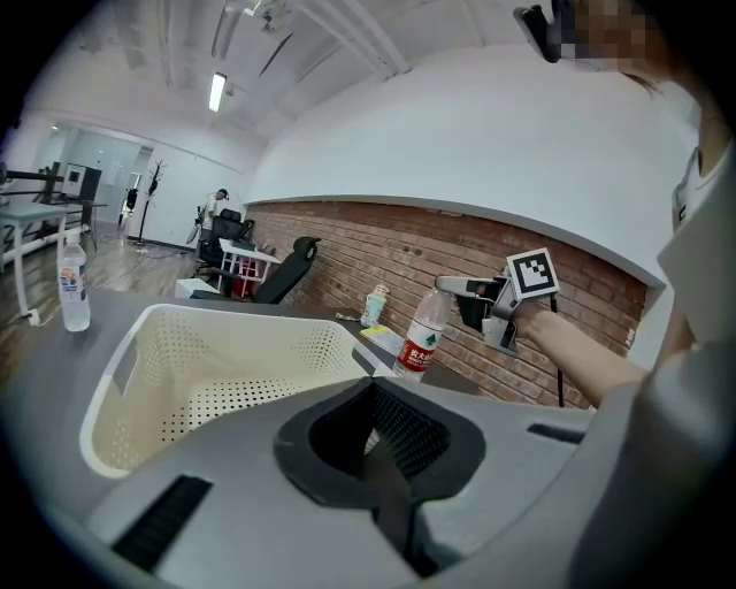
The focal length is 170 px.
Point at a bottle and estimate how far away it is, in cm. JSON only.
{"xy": [422, 337], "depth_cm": 31.3}
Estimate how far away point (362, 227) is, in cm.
111.0
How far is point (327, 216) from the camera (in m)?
1.359
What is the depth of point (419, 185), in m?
0.743
